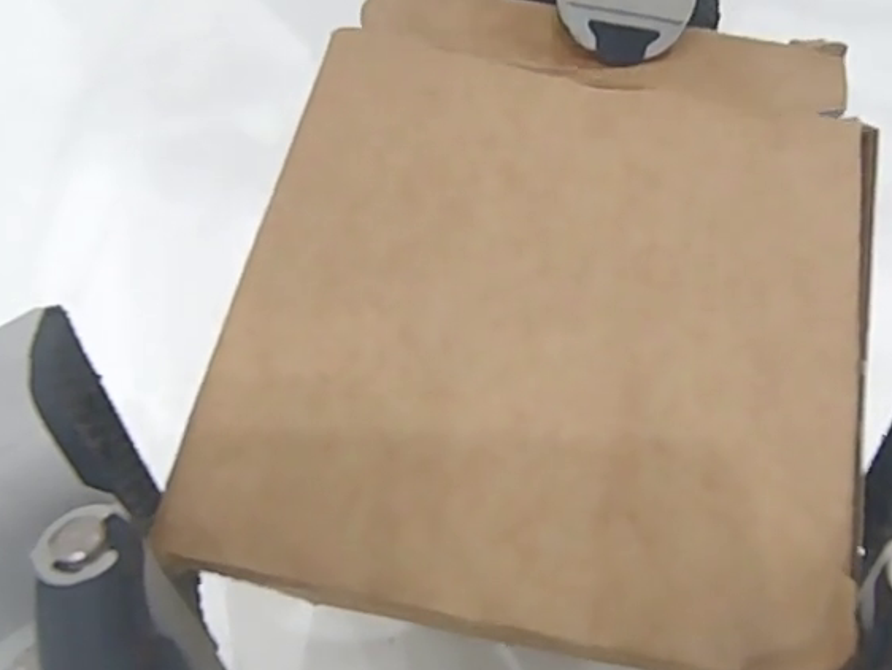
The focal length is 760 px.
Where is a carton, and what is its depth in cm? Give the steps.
Position in the image: (532, 367)
Edges: (242, 277), (864, 378)
Span in pixels = √((864 − 242)² + (378 − 277)²) = 630 px
True span ≈ 8.5 cm
Depth = focal length × true span / span in pixels = 760 × 8.5 / 630 = 10.3 cm
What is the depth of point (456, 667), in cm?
15.5
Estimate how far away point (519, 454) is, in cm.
9.3
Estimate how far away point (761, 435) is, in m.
0.095
